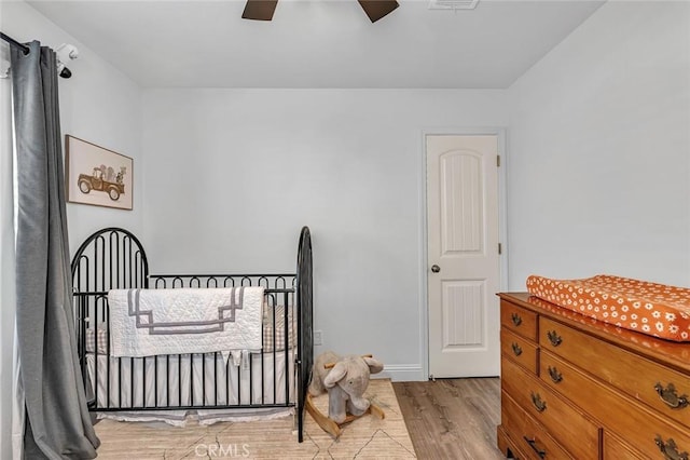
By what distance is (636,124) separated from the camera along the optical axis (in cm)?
165

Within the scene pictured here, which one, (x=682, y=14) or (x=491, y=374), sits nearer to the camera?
(x=682, y=14)

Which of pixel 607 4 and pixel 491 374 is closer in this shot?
pixel 607 4

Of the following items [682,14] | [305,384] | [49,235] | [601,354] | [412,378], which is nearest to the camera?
[601,354]

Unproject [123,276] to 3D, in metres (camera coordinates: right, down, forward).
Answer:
(-1.59, 0.34, 2.58)

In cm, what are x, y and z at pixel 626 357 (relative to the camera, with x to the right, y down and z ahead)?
(85, 38, 108)

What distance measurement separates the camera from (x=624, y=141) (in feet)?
5.67

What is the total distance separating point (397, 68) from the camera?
2.55 metres

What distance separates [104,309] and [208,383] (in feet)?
3.07

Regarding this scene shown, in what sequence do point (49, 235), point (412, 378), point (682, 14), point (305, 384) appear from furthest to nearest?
point (412, 378), point (305, 384), point (49, 235), point (682, 14)

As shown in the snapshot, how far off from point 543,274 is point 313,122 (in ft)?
6.76

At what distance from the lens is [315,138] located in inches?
115

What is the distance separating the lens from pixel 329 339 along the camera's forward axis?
291 centimetres

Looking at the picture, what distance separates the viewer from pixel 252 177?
2910 mm

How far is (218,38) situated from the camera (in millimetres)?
2135

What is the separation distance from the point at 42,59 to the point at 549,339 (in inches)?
104

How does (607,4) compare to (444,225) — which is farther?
(444,225)

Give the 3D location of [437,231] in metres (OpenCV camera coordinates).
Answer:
(0.75, 0.01, 2.92)

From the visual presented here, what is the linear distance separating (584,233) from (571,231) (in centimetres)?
12

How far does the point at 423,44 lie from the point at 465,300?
1.93 metres

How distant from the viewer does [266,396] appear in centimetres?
204

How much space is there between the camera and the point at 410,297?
9.60ft

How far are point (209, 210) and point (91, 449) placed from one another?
1686 millimetres
